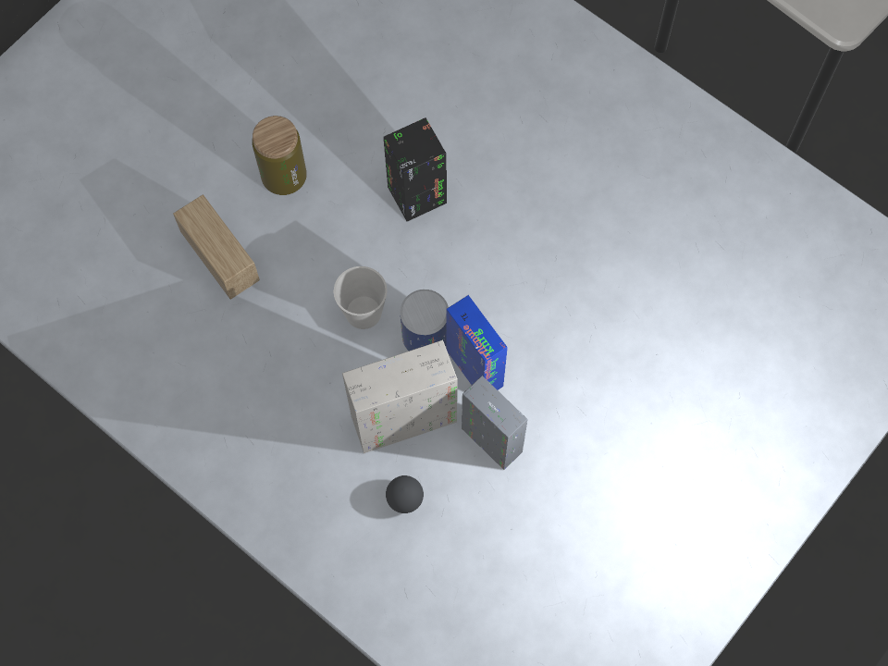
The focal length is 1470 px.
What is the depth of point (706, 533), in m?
2.207
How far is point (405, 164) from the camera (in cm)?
223.0
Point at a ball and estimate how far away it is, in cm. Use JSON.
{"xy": [404, 494], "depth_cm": 217.2}
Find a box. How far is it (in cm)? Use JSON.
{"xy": [493, 422], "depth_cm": 209.0}
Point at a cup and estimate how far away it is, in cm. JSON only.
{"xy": [361, 296], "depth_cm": 233.9}
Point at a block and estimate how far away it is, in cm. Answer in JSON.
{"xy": [216, 246], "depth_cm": 229.7}
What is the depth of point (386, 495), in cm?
219.3
